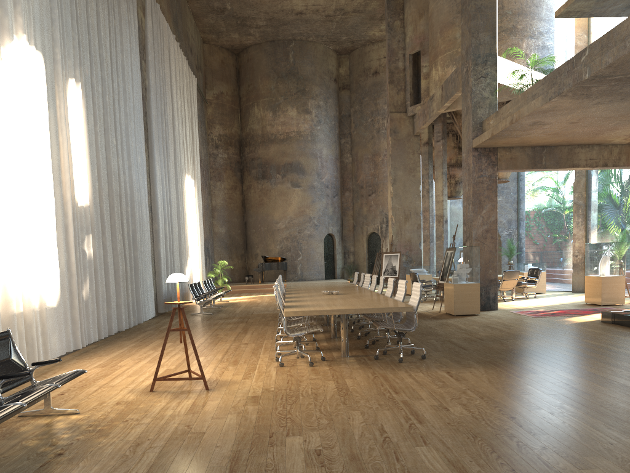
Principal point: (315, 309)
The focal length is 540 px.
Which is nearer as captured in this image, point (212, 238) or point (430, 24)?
point (430, 24)

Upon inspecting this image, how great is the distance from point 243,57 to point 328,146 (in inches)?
232

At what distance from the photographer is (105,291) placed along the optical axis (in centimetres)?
991

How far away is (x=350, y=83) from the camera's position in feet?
89.3

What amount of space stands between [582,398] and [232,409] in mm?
3288

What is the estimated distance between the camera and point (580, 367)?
6.38 meters

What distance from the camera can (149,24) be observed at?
14159mm

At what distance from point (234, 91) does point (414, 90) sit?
1013cm

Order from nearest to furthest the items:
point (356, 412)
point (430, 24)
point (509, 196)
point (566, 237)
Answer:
point (356, 412), point (430, 24), point (509, 196), point (566, 237)

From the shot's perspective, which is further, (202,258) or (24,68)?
(202,258)

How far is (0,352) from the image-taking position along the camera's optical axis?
4.81m

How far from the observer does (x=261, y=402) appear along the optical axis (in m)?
5.32

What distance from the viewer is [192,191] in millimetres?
19828

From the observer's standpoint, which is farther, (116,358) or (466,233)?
(466,233)

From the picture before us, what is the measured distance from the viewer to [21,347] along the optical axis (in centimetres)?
683

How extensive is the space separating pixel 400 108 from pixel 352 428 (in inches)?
683

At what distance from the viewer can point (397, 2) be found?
752 inches

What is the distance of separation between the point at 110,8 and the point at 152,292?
6.21 metres

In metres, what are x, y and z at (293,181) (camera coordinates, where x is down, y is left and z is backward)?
(-6.07, 1.04, -25.74)

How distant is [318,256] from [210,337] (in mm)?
16702

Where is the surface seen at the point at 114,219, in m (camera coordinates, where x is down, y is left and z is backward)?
(-1.76, 3.92, -10.56)

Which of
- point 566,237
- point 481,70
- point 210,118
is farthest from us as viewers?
point 566,237

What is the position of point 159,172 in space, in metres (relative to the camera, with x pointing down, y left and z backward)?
(-3.70, 4.20, -14.62)
